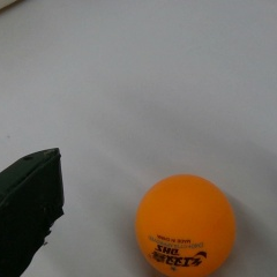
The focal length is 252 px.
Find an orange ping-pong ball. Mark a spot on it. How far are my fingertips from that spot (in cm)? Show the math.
Where the fingertips would meet: pixel (178, 153), depth: about 11.2 cm
Orange ping-pong ball: pixel (186, 223), depth: about 8.8 cm
Forward = object depth - fingertip depth = 8.8 - 11.2 = -2.4 cm
Right of the fingertips: about 0.1 cm
Down from the fingertips: about 2.3 cm
Straight-line distance = sqrt(forward^2 + right^2 + down^2) = sqrt((-2.4)^2 + 0.1^2 + 2.3^2) = 3.3 cm
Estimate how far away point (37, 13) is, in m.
0.238
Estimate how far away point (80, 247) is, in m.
0.118
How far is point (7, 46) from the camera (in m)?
0.211
